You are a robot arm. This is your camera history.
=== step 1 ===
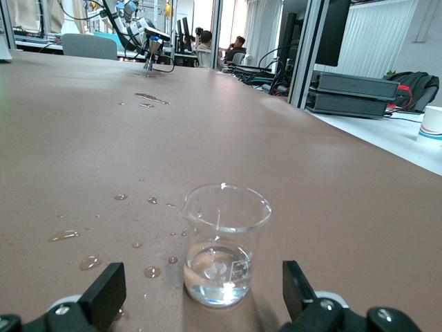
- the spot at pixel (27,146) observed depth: 33.9 centimetres
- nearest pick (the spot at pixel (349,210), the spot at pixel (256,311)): the spot at pixel (256,311)
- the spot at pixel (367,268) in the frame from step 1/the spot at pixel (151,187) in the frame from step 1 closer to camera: the spot at pixel (367,268) in the frame from step 1
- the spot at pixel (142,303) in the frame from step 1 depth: 15.8 centimetres
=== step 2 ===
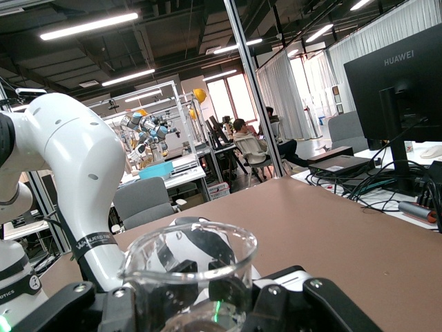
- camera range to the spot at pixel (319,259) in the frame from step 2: 62.3 centimetres
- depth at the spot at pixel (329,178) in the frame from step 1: 35.5 centimetres
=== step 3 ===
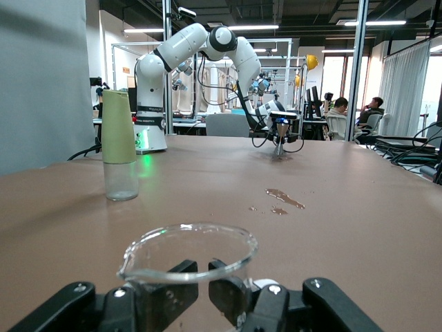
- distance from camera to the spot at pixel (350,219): 51.7 centimetres
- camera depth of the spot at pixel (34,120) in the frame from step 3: 144.9 centimetres
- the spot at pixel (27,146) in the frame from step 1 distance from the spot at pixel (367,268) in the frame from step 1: 40.0 centimetres
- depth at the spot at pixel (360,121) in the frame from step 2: 109.0 centimetres
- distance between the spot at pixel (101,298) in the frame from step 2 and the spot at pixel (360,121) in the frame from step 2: 118.4 centimetres
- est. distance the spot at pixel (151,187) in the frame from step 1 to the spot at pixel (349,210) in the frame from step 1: 21.2 centimetres
